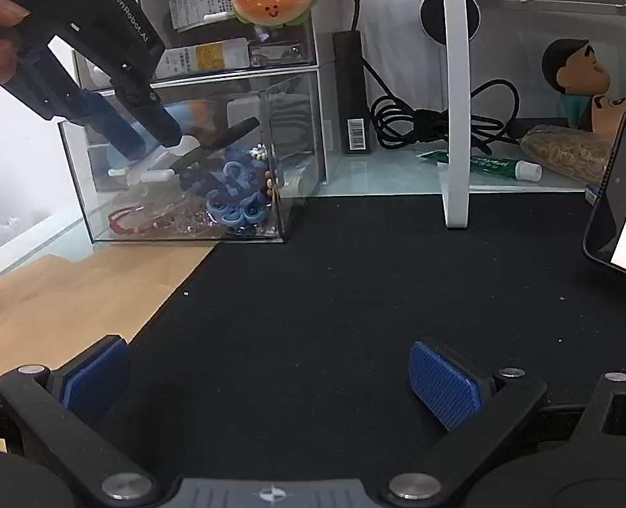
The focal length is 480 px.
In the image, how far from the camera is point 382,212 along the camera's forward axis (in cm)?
31.8

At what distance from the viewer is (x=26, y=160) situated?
0.633 metres

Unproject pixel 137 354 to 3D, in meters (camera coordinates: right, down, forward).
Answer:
(-0.073, 0.043, 0.192)

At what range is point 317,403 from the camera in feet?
0.525

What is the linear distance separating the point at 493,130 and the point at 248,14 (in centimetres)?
27.0

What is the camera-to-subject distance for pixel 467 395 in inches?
4.10

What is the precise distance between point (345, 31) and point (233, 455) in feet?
1.257

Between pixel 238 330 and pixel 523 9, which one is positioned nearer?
pixel 238 330

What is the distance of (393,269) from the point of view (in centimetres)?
24.3

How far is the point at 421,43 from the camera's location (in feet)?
1.564

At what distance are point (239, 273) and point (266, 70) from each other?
0.614 ft

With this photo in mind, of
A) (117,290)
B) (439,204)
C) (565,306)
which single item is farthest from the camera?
(439,204)

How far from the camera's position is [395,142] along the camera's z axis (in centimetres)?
48.0

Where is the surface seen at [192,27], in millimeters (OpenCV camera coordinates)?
(-97, -185, 361)

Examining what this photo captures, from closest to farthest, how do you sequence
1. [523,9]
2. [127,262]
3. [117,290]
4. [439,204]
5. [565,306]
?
[565,306], [117,290], [127,262], [439,204], [523,9]

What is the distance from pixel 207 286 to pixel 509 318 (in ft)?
0.481

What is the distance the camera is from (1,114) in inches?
23.88

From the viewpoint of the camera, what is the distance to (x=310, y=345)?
0.192 metres

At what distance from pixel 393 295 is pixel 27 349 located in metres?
0.173

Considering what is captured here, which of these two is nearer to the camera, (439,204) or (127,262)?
(127,262)

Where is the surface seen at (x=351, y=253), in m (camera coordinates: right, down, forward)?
(0.021, 0.000, 0.266)

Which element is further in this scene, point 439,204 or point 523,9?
point 523,9

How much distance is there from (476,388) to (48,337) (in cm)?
19.3
